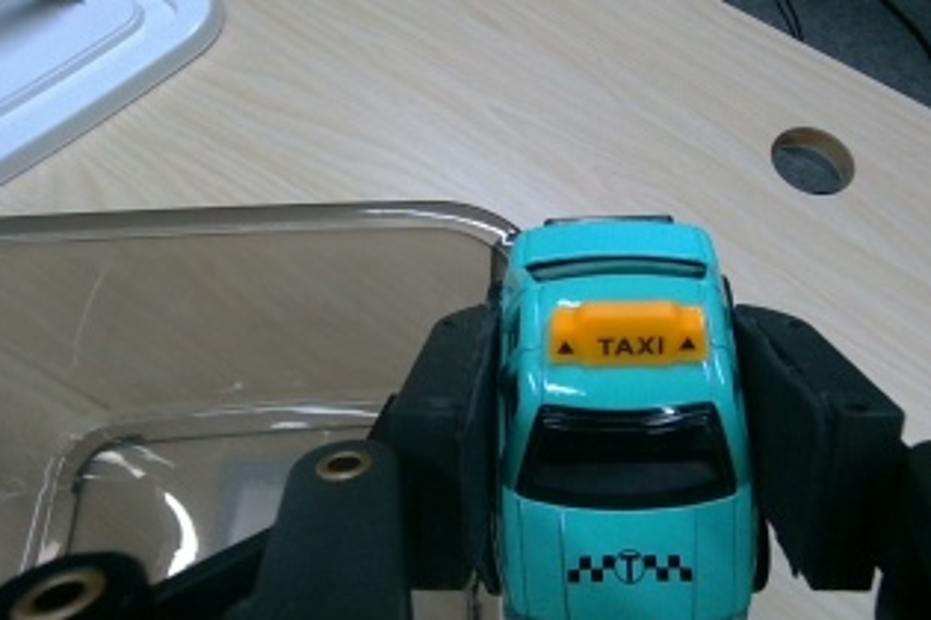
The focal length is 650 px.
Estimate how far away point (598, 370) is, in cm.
8.1
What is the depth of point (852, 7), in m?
1.38
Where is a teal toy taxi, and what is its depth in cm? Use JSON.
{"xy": [622, 447], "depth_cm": 7.9}
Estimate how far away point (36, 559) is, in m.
0.27
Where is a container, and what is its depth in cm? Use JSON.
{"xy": [158, 346], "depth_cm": 24.6}
